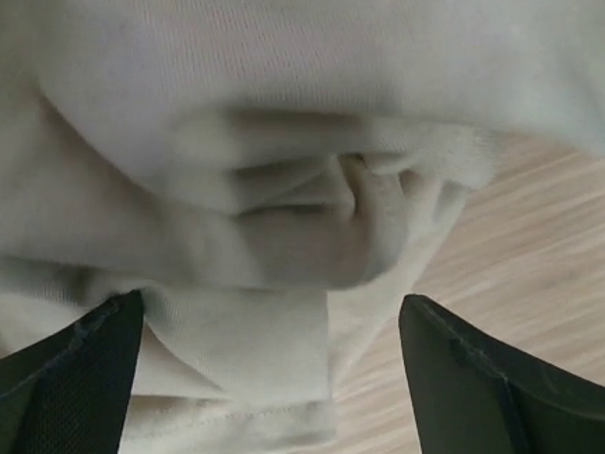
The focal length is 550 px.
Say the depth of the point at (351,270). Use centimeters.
It's about 13.0 cm away.
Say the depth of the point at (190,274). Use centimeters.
It's about 13.1 cm away.
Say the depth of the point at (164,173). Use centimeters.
It's about 11.3 cm away.
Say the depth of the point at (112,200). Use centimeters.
It's about 12.2 cm away.
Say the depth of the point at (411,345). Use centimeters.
It's about 14.0 cm away.
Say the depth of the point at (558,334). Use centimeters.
It's about 24.2 cm away.
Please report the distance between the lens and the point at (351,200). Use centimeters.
13.3 cm, roughly.
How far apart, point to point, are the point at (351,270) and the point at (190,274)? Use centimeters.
That's roughly 3.8 cm.
